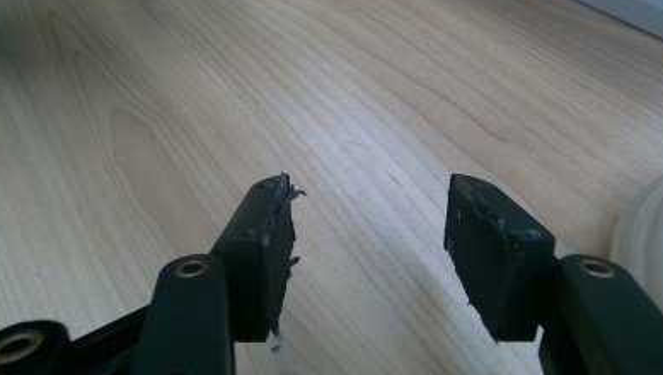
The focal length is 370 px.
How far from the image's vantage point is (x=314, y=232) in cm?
15.3

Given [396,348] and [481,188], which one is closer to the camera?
[481,188]

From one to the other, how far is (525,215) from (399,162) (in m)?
0.087

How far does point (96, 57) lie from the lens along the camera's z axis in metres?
0.217

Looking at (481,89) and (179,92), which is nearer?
(481,89)

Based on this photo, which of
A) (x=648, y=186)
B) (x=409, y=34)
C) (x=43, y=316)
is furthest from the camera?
(x=409, y=34)

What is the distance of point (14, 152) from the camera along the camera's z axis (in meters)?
0.195

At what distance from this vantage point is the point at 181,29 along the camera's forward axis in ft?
0.710

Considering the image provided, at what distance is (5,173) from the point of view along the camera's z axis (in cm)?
19.0

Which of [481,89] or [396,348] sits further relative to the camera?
[481,89]

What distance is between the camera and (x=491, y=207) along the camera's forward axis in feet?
0.264

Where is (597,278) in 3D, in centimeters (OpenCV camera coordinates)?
(4.7, 1.6, 6.3)

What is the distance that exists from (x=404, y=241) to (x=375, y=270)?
16 mm

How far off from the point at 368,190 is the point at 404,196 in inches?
0.60

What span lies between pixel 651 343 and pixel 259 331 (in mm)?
65

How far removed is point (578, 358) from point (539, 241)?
20 mm

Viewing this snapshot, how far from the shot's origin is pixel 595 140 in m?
0.152

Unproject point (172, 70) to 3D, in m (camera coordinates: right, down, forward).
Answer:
(-0.087, -0.064, 0.203)

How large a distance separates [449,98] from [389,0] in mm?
73

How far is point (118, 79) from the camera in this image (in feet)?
0.679

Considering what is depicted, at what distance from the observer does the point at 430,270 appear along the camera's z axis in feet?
0.461

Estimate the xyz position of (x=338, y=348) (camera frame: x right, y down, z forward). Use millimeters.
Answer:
(3, 58, 134)

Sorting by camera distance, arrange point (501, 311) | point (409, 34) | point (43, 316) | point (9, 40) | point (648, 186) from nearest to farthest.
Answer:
point (501, 311)
point (648, 186)
point (43, 316)
point (409, 34)
point (9, 40)
